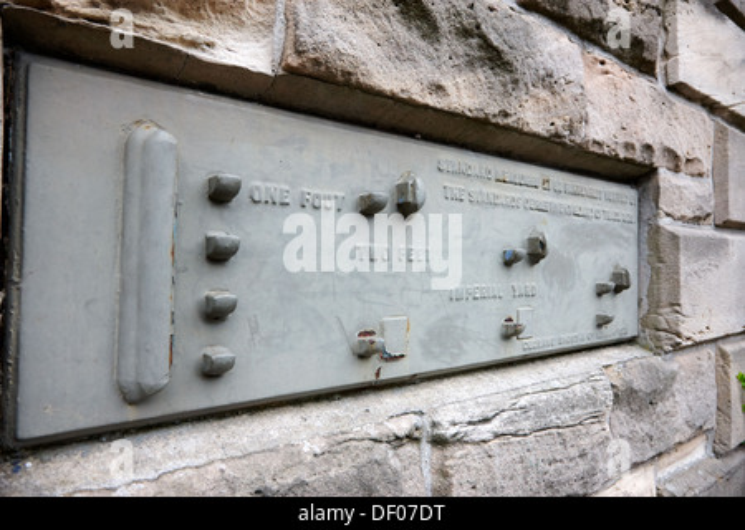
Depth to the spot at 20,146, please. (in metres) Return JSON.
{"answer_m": 0.671}
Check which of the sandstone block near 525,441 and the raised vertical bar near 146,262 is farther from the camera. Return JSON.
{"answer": "sandstone block"}
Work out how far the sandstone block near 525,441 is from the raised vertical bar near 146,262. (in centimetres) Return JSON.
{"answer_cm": 80.3}
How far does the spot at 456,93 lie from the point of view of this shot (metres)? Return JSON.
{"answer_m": 1.003}
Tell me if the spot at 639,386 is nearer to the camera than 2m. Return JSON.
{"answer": true}
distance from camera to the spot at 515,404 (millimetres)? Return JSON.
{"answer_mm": 1089}
